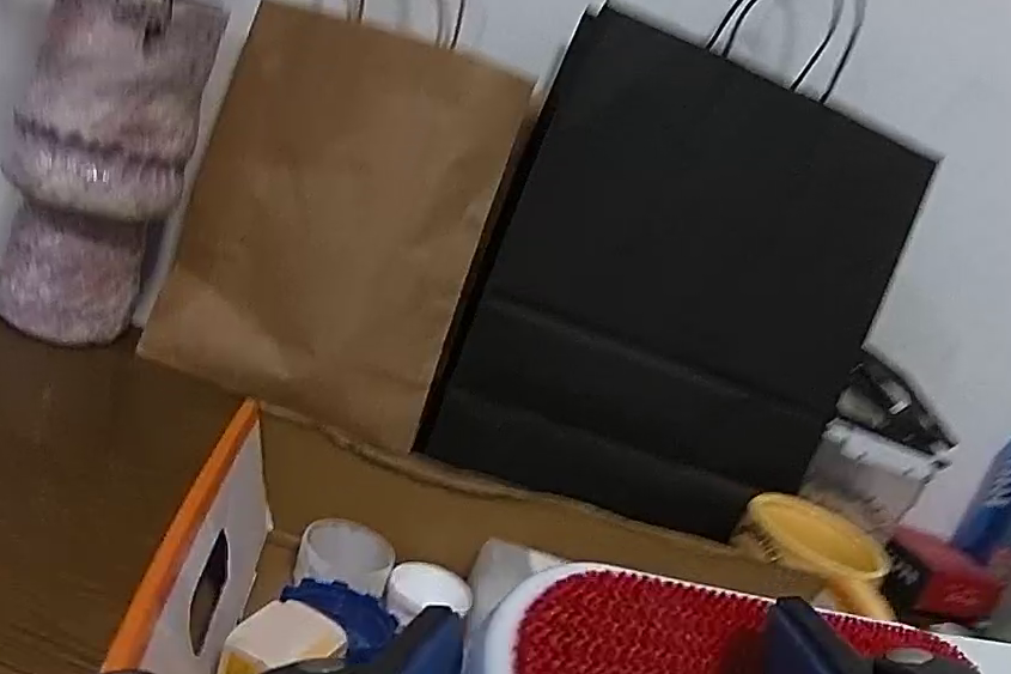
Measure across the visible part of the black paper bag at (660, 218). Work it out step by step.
Actual size ≈ 25.4 cm
Edge pixels: (524, 163), (877, 306)
Apparent size = √((877 − 524)² + (306 − 163)²) = 381 px
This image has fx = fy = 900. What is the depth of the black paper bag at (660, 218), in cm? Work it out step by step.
Distance from the camera = focal length × actual size ÷ apparent size = 900 × 25.4 ÷ 381 = 60.0 cm
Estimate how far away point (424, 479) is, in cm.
42.9
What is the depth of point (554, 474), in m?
0.594
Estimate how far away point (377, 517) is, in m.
0.430
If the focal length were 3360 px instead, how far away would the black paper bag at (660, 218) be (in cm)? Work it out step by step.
Distance from the camera = focal length × actual size ÷ apparent size = 3360 × 25.4 ÷ 381 = 224.0 cm
